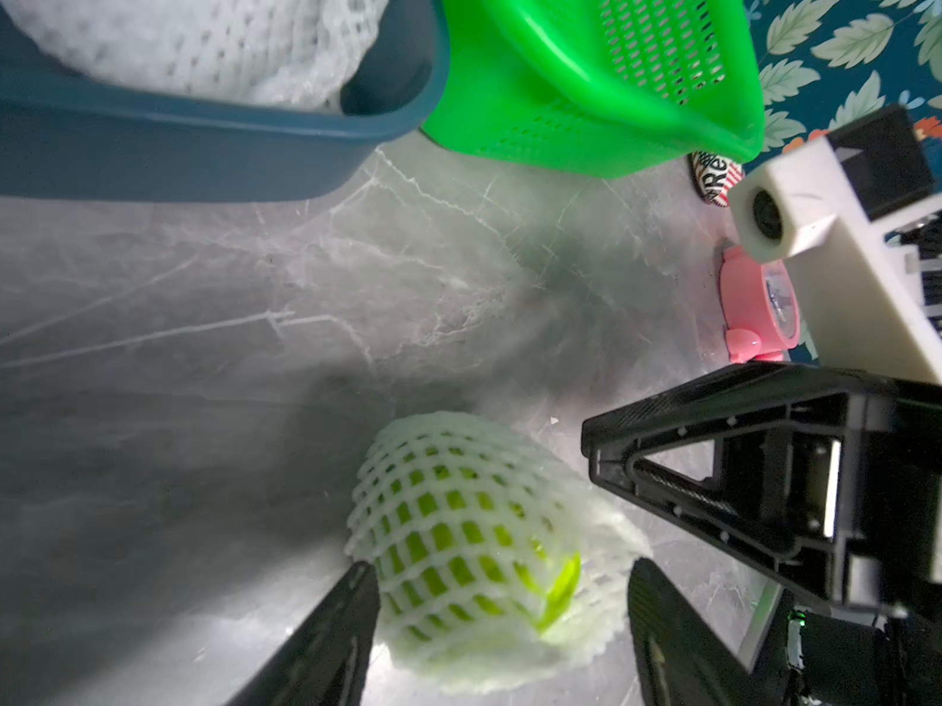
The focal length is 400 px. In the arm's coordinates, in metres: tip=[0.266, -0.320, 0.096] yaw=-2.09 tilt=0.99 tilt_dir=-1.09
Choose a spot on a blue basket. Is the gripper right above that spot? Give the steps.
Blue basket: at (65, 136)
Going straight down, the gripper lands at: (503, 577)
Gap right in the image: about -0.098 m
Gap up in the image: about 0.085 m
Image right, in the arm's axes = (cos(yaw), sin(yaw)) = (cos(-2.09), sin(-2.09)) = (-0.496, -0.868)
Image up, in the arm's axes = (-sin(yaw), cos(yaw)) = (0.868, -0.496)
Move = gap right * image right + gap up * image up = -0.098 * (-0.496, -0.868) + 0.085 * (0.868, -0.496) = (0.122, 0.043) m
Goal = tip + move = (0.266, -0.320) + (0.122, 0.043) = (0.388, -0.277) m
Length of the move = sqrt(0.122^2 + 0.043^2) = 0.129 m
Lined up (within 0.02 m)? 0.129 >= 0.02, so no
